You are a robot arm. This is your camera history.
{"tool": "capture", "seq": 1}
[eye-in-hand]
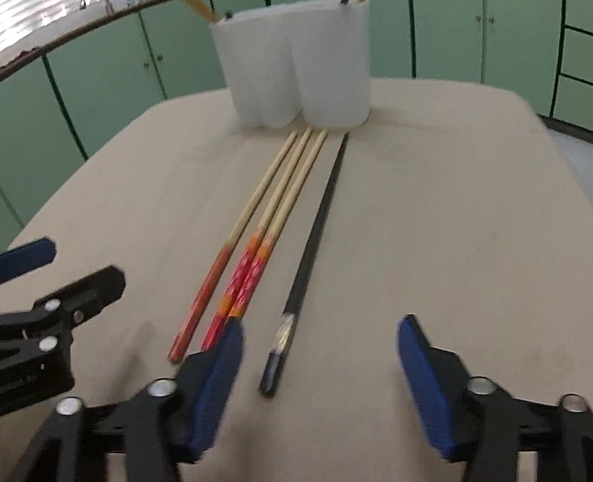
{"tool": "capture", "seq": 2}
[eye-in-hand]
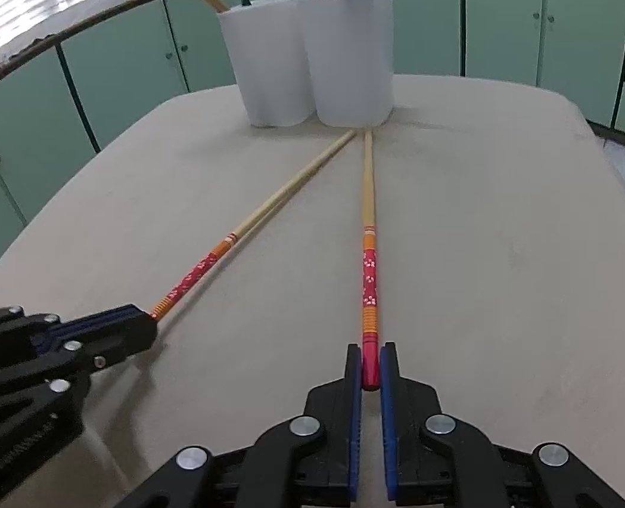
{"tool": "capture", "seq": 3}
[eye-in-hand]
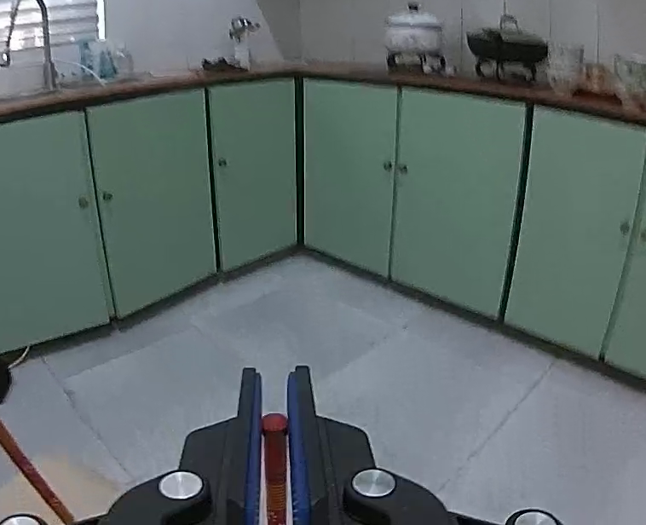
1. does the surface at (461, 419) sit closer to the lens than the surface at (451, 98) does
Yes.
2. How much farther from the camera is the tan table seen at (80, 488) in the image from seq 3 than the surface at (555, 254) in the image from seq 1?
29.9 centimeters.
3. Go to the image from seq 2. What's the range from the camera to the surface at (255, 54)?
28.7 centimeters.
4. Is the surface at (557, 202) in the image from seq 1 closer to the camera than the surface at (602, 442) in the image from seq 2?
No.
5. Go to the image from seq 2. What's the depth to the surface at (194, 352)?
16.6 centimeters.
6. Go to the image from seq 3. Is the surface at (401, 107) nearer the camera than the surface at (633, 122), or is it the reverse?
The surface at (633, 122).
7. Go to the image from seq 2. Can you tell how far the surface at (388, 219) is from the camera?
20.8 centimeters.
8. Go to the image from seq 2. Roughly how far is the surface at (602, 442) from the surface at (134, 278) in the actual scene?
26.1 centimeters.
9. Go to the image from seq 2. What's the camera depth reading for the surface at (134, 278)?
21.6 centimeters.
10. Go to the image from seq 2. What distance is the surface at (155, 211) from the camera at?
27.1 centimeters.
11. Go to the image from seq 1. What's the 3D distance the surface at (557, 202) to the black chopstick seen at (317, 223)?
17.7 centimeters.
